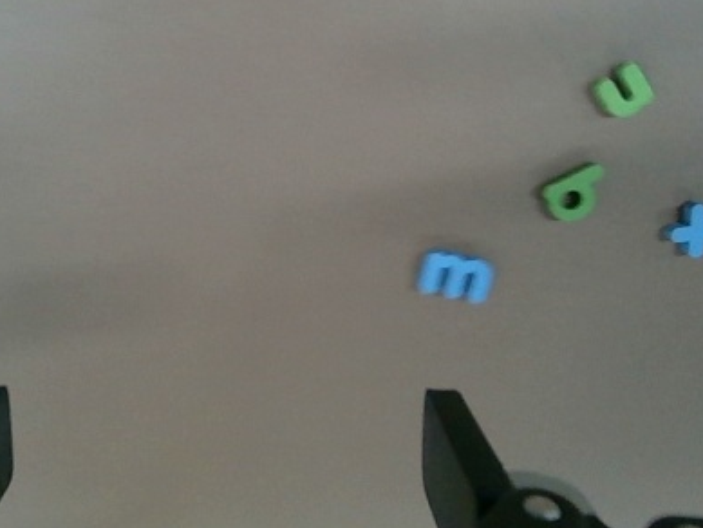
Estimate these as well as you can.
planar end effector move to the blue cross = right 0.24 meters, up 0.01 meters
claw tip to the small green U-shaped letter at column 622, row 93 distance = 0.31 meters
